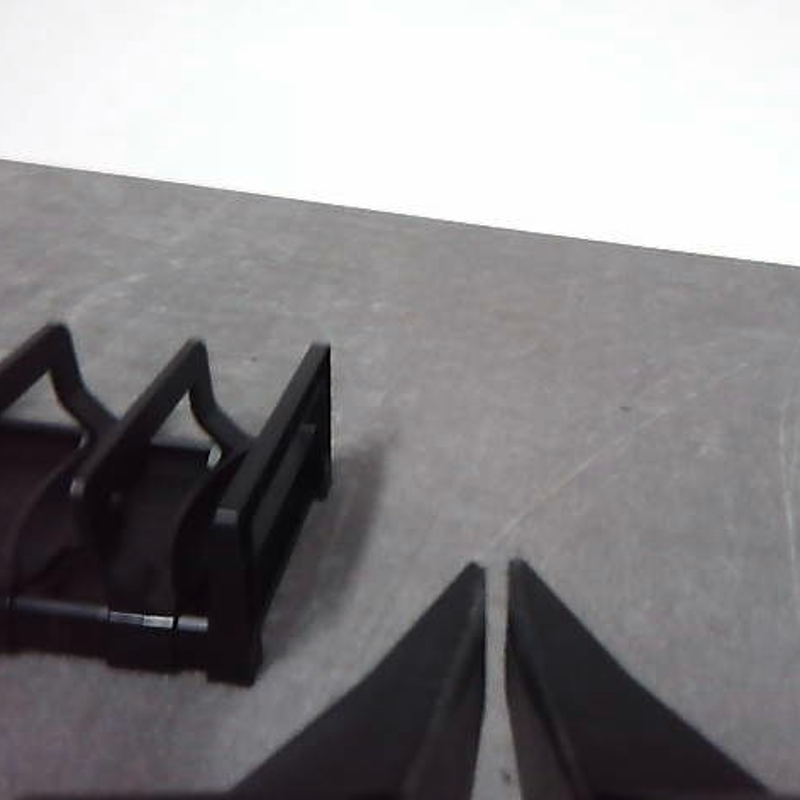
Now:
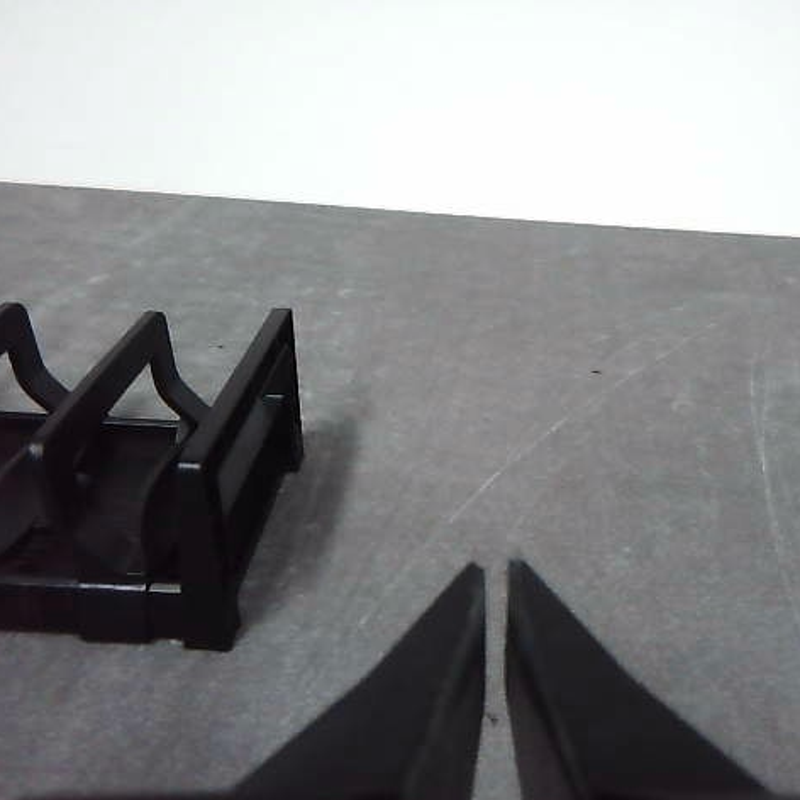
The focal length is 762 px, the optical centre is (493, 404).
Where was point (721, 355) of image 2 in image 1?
[751, 397]
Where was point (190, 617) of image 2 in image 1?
[215, 651]
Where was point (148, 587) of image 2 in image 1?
[176, 619]
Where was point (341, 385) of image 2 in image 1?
[371, 408]
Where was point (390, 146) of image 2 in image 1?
[431, 156]
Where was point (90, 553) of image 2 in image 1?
[123, 584]
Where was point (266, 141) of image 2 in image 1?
[309, 143]
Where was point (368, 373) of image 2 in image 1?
[398, 396]
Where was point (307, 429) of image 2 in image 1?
[336, 456]
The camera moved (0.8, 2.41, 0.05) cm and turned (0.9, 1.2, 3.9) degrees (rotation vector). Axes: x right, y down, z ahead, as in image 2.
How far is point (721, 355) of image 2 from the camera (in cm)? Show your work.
Match in image 1: (751, 397)
Lens distortion: small
Without the rotation = (751, 397) rotated by (-0.9, -1.2, -3.9) degrees = (733, 392)
Disparity in y = 392 - 355 = 37 px
Pixels from centre = 392 - 404 = -12 px
Depth = (focal length * move down - pixels from centre * move ahead) / disparity = (762 * 2.41 - (-12) * 0.05) / 37 = (1836.42 - (-0.6)) / 37 = 1837.02 / 37 = 49.6 cm
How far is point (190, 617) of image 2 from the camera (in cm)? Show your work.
Match in image 1: (215, 651)
Lens distortion: small
Without the rotation = (215, 651) rotated by (-0.9, -1.2, -3.9) degrees = (213, 685)
Disparity in y = 685 - 617 = 68 px
Pixels from centre = 685 - 404 = 281 px
Depth = (focal length * move down - pixels from centre * move ahead) / disparity = (762 * 2.41 - 281 * 0.05) / 68 = (1836.42 - 14.05) / 68 = 1822.37 / 68 = 26.8 cm
